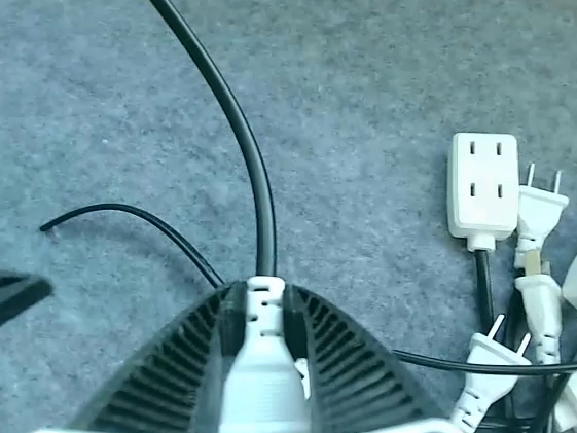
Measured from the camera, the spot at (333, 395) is 87 mm away.
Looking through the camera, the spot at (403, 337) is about 210 mm away.
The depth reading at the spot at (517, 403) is 193 mm.
